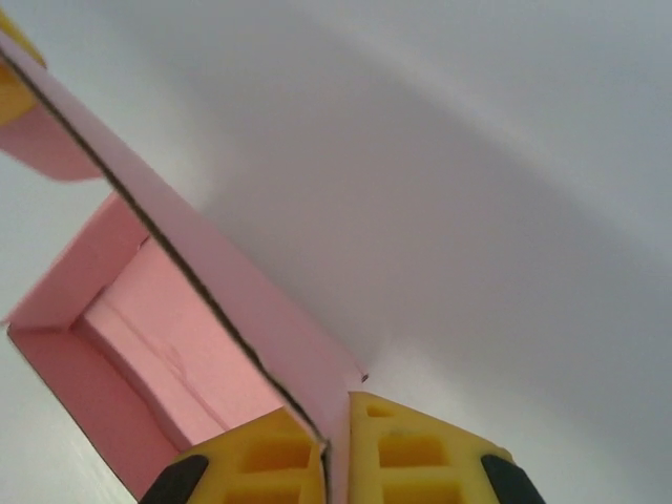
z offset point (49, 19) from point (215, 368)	10.0 cm
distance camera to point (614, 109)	25.1 cm
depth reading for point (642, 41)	26.4 cm
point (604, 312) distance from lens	21.5 cm
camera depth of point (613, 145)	24.4 cm
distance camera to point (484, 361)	21.3 cm
